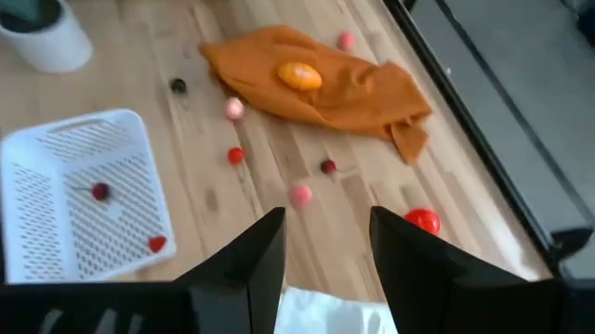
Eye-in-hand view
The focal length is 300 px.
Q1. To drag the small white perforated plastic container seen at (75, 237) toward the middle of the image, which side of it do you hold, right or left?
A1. right

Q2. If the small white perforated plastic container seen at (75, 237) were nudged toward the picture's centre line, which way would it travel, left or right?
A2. right

